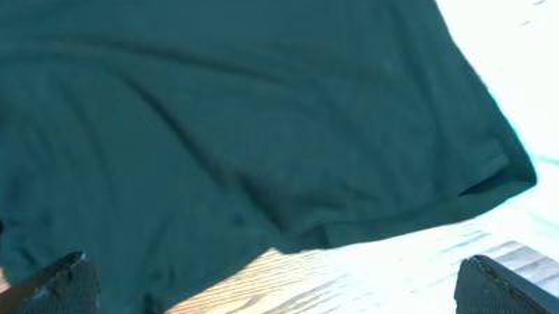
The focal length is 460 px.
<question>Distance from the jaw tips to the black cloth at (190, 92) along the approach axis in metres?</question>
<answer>0.304 metres.</answer>
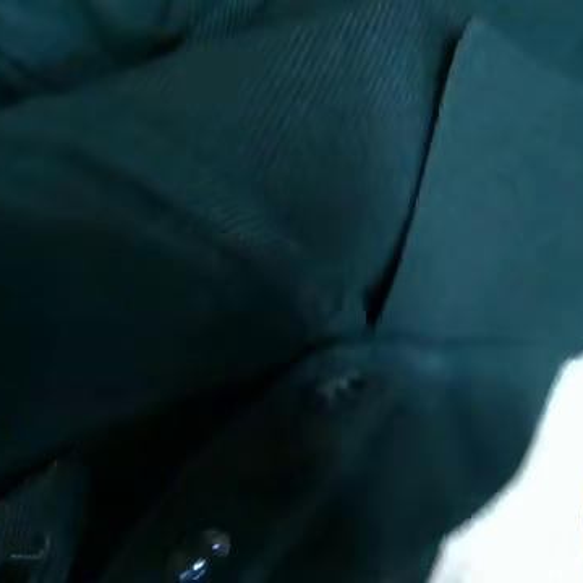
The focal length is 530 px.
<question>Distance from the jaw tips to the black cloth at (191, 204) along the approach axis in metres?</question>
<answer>0.050 metres.</answer>
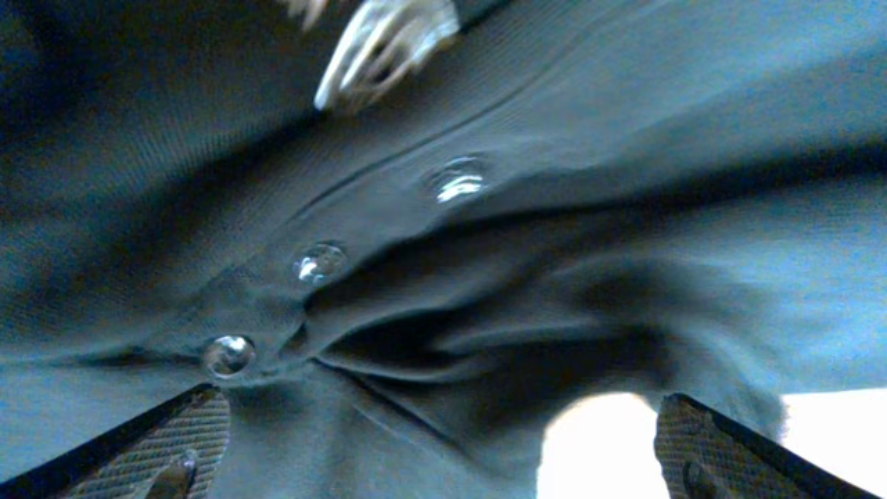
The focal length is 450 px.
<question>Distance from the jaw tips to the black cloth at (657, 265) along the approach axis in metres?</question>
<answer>0.040 metres.</answer>
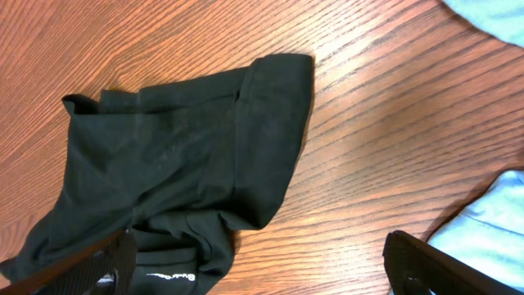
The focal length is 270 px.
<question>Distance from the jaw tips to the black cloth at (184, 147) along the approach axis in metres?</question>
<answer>0.170 metres.</answer>
